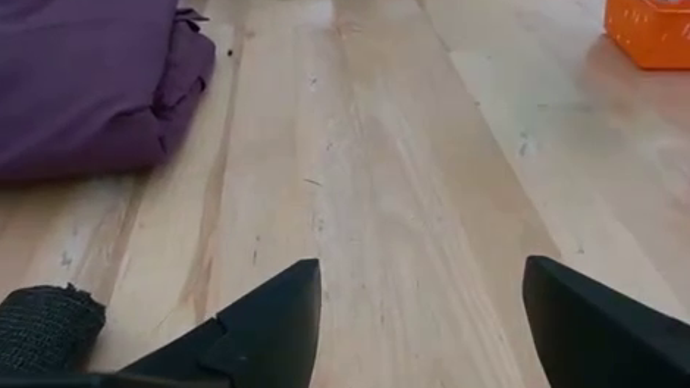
* **camera range to point (x=93, y=90):** 29 centimetres
* **point (x=658, y=181) depth:** 29 centimetres
* **depth at point (x=35, y=181):** 31 centimetres
* **depth reading for point (x=210, y=187):** 30 centimetres
* **greater camera distance (point (x=22, y=349), point (x=677, y=152)):** point (x=677, y=152)
